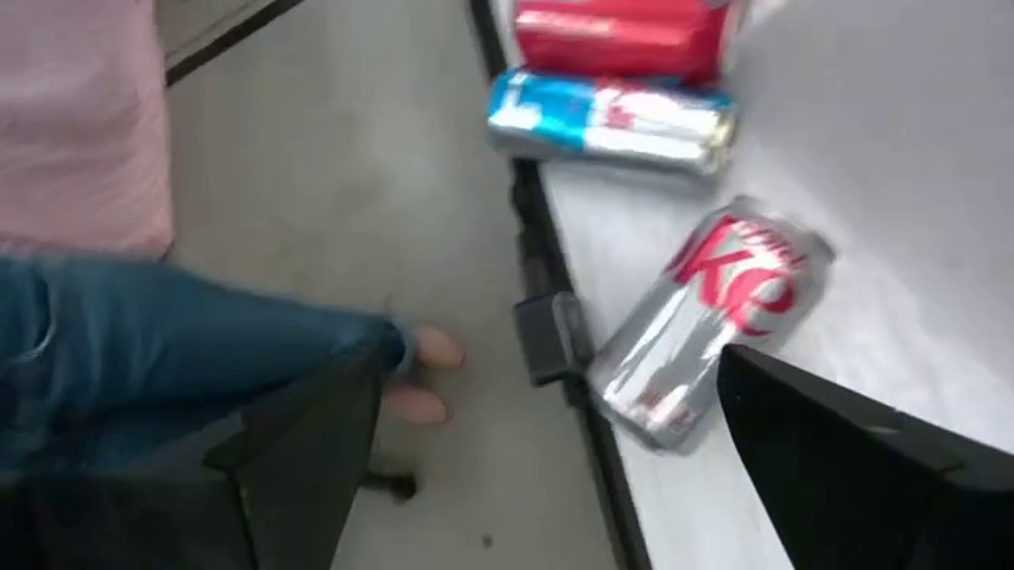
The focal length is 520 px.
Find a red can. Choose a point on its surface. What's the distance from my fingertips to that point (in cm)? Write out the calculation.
Where the fingertips would meet: at (555, 370), depth ≈ 10.9 cm
Red can: at (667, 38), depth ≈ 25.6 cm
Forward = object depth - fingertip depth = 25.6 - 10.9 = 14.7 cm
Right of the fingertips ≈ 7.1 cm
Down from the fingertips ≈ -14.1 cm
Distance = √(forward² + right² + down²) = √(14.7² + 7.1² + (-14.1)²) = 21.6 cm
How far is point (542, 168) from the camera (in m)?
0.34
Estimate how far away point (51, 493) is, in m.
0.04
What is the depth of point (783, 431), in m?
0.09
